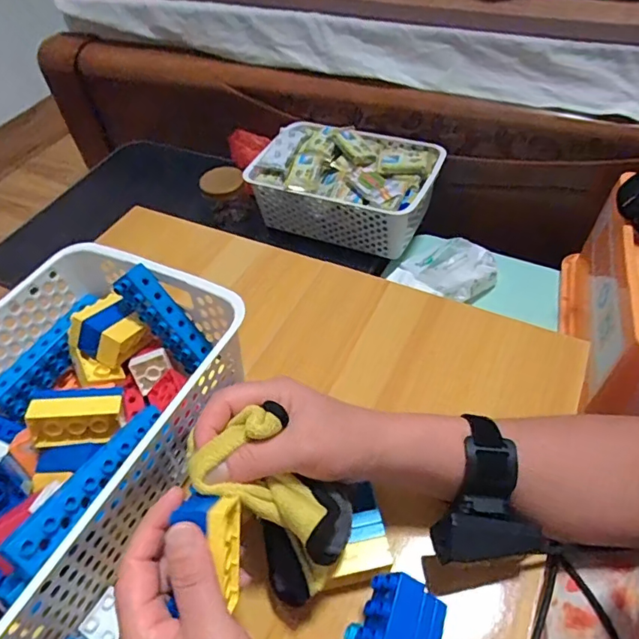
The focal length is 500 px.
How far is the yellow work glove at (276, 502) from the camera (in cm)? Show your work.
Edge pixels: (244, 408), (305, 603)
True size ≈ 13.5 cm
Size in pixels = √((305 − 244)² + (603 − 408)²) = 204 px
Distance = focal length × true size ÷ size in pixels = 500 × 13.5 ÷ 204 = 33.1 cm
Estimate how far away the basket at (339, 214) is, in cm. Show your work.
Edge pixels: (243, 170), (424, 218)
True size ≈ 33.3 cm
Size in pixels = √((424 − 243)² + (218 − 170)²) = 187 px
Distance = focal length × true size ÷ size in pixels = 500 × 33.3 ÷ 187 = 89.0 cm
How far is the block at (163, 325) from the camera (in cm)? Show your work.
Edge pixels: (126, 273), (202, 361)
True size ≈ 10.5 cm
Size in pixels = √((202 − 126)² + (361 − 273)²) = 116 px
Distance = focal length × true size ÷ size in pixels = 500 × 10.5 ÷ 116 = 45.3 cm
